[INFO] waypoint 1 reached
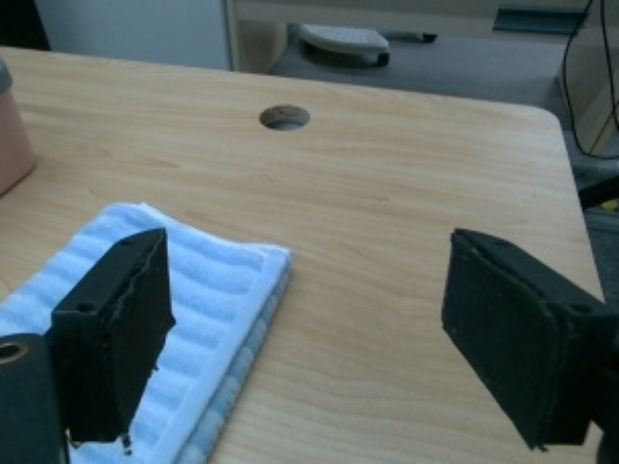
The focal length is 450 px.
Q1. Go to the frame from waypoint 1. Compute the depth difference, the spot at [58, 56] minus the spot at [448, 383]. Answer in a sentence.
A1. The range offset of the spot at [58, 56] beyond the spot at [448, 383] is 309 mm.

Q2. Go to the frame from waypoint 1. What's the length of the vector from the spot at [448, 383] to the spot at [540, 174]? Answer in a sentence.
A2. A straight line from the spot at [448, 383] to the spot at [540, 174] would be 214 mm long.

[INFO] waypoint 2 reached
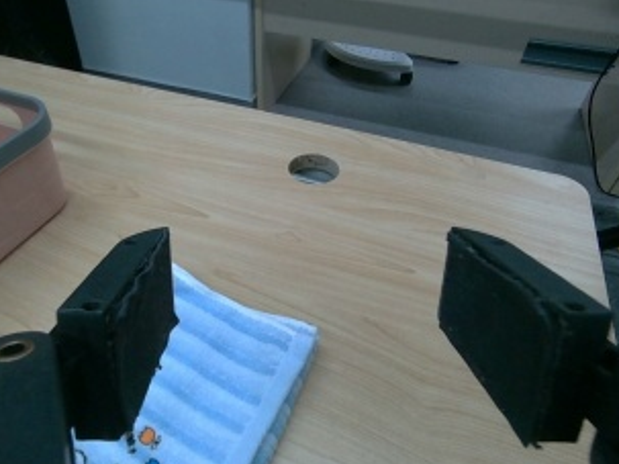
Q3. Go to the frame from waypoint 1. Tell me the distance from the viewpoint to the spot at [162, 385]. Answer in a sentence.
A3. Looking through the camera, the spot at [162, 385] is about 214 mm away.

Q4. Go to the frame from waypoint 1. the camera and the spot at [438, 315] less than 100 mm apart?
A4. no

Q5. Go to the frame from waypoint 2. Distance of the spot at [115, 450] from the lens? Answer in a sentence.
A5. The camera is separated from the spot at [115, 450] by 221 mm.

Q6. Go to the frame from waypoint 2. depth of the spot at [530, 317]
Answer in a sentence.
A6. The camera is separated from the spot at [530, 317] by 73 mm.

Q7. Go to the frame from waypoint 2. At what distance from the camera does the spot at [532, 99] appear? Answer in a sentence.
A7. Looking through the camera, the spot at [532, 99] is about 1817 mm away.

